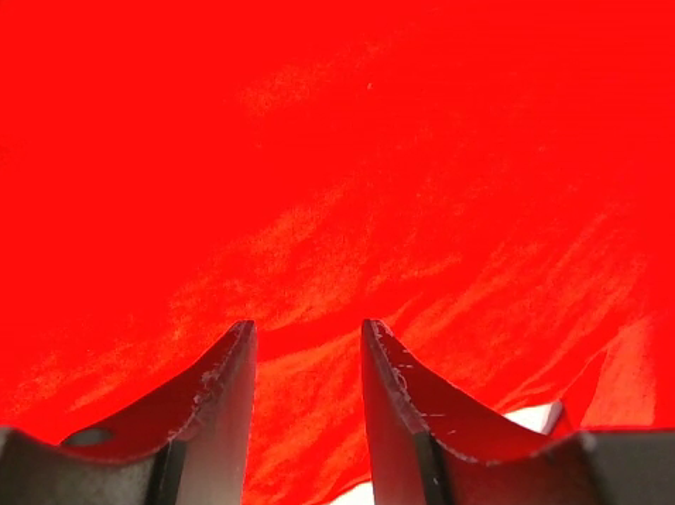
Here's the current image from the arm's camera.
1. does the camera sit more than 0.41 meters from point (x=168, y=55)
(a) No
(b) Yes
(a)
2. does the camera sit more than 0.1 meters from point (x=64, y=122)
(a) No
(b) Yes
(b)
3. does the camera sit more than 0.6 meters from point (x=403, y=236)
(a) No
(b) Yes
(a)
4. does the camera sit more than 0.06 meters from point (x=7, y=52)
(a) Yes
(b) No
(a)
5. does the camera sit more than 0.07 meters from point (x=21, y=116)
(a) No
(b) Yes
(b)
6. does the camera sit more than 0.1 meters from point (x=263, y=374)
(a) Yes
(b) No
(a)
